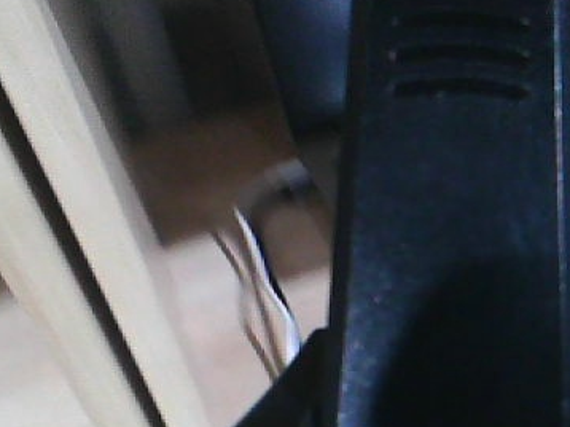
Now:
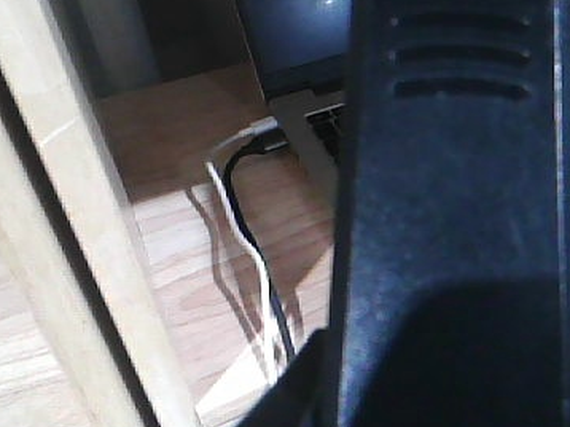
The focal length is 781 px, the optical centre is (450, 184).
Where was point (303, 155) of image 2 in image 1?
[327, 195]
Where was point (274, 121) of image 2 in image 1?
[299, 161]
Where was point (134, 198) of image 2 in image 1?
[162, 244]
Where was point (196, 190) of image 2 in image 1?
[224, 236]
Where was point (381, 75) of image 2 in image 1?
moved
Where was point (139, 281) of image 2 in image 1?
[173, 353]
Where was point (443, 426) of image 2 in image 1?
moved
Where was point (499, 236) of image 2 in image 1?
moved
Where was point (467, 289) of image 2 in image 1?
moved
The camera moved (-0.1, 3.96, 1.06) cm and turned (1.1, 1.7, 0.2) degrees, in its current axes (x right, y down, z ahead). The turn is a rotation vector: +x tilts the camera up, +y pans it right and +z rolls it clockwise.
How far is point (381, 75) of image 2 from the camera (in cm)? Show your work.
Same point in image 1: it moved, so can't triangulate
Depth ≈ 10.3 cm
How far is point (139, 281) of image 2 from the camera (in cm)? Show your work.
Same point in image 1: (173, 353)
Lens distortion: small
With the camera's turn undone = (173, 353) rotated by (-1.1, -1.7, -0.2) degrees = (146, 372)
Shift in y = 372 - 281 = 91 px
Pixels from centre = 372 - 184 = 188 px
Depth = (focal length · move down - pixels from centre · move ahead) / shift = (781 · 3.96 - 188 · 1.06) / 91 = (3092.76 - 199.28) / 91 = 2893.48 / 91 = 31.8 cm
